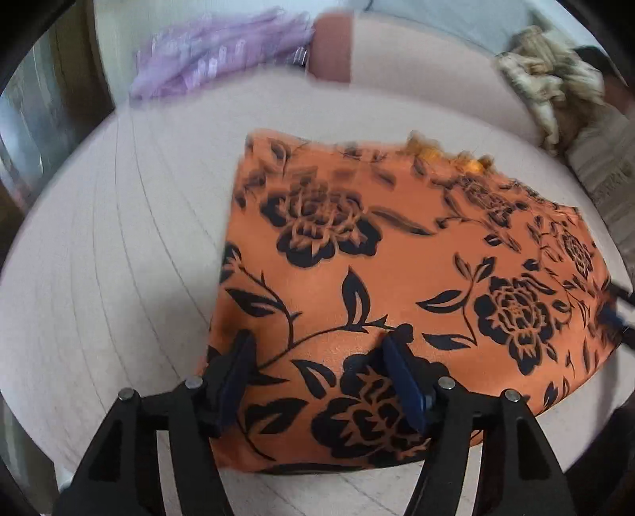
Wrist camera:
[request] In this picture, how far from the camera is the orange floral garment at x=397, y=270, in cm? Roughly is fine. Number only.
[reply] 13
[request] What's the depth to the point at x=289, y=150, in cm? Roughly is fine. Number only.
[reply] 19
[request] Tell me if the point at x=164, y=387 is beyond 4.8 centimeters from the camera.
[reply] Yep
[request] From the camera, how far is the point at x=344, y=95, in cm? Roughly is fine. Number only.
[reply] 37
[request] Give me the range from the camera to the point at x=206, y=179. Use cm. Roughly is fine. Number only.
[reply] 20
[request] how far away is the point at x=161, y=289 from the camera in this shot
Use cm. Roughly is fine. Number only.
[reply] 14
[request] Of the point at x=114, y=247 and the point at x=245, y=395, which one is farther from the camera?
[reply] point at x=114, y=247
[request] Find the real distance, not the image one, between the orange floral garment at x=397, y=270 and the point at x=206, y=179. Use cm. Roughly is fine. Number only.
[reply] 18
